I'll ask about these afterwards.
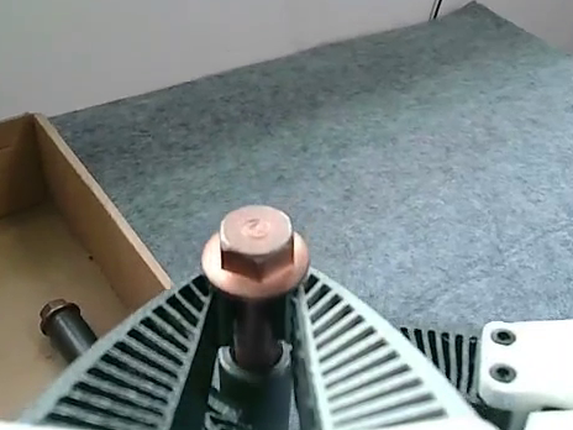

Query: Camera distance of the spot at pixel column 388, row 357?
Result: 92mm
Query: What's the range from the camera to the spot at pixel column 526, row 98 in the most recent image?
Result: 523mm
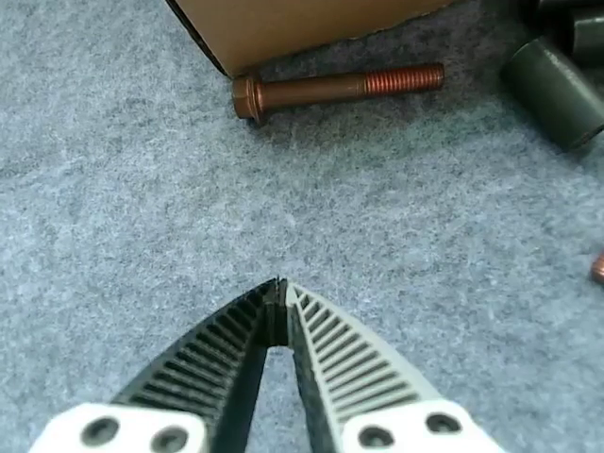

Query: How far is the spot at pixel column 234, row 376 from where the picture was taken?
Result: 89mm
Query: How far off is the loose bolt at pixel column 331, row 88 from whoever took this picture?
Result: 143mm
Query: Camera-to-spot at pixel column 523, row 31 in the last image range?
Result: 141mm
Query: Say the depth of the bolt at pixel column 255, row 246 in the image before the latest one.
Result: 108mm
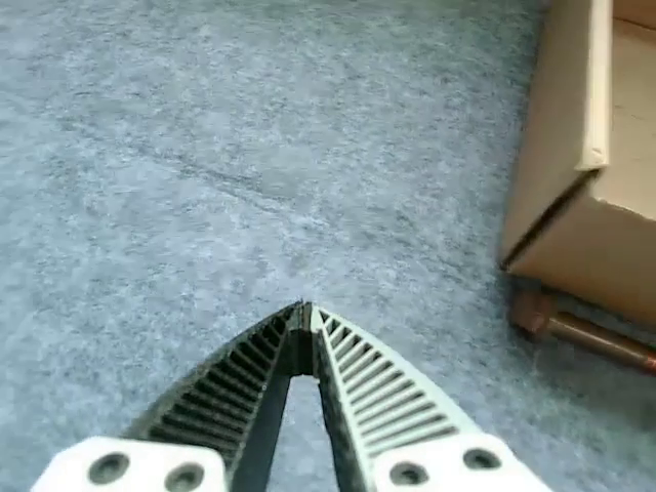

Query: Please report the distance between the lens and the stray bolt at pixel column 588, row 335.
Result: 159mm
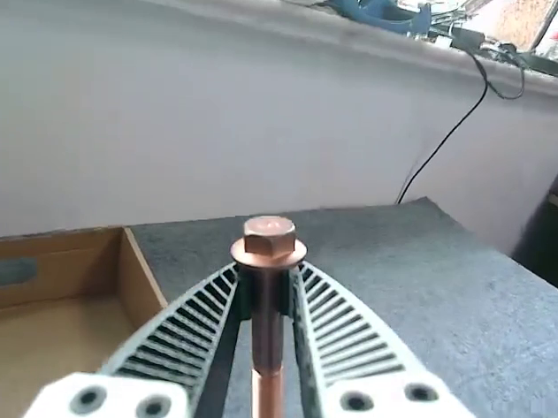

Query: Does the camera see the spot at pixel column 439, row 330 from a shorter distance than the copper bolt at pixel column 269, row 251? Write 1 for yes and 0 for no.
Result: 0
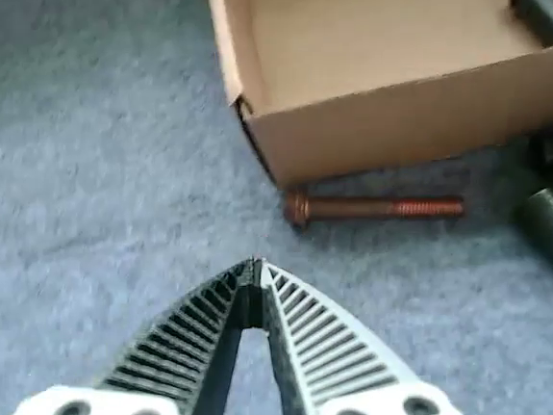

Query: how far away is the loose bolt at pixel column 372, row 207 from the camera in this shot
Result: 173mm
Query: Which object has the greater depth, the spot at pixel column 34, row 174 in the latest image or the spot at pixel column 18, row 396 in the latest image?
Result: The spot at pixel column 34, row 174 in the latest image
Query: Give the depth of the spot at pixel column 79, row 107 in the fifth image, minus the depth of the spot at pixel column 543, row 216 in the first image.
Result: -174mm
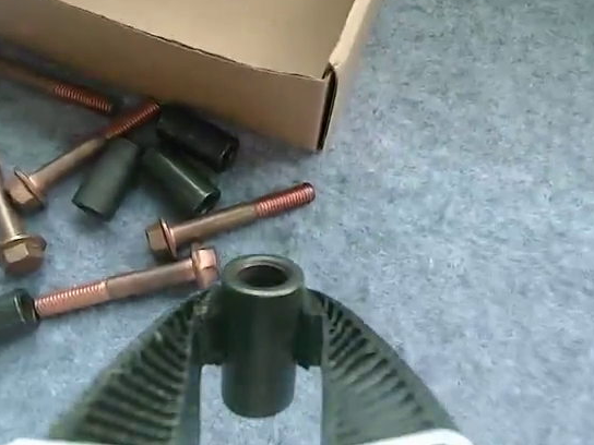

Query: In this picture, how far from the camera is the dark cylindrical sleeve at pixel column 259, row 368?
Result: 117mm
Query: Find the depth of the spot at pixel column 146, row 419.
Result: 84mm
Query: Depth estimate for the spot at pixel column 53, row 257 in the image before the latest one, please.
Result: 192mm
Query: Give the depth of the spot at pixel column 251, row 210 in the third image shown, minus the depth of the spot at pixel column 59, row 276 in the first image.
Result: -122mm
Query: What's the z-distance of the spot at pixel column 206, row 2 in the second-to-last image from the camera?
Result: 237mm
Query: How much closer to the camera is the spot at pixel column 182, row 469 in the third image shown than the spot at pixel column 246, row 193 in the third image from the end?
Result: 443mm
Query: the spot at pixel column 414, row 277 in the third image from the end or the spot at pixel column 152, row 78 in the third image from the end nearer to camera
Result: The spot at pixel column 152, row 78 in the third image from the end
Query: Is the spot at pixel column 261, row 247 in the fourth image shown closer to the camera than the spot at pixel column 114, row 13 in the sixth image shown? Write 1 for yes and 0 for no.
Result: 1
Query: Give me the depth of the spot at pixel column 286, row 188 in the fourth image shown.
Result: 545mm
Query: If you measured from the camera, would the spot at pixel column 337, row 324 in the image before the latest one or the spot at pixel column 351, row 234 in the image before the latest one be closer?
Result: The spot at pixel column 337, row 324 in the image before the latest one
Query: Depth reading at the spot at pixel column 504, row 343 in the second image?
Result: 125mm
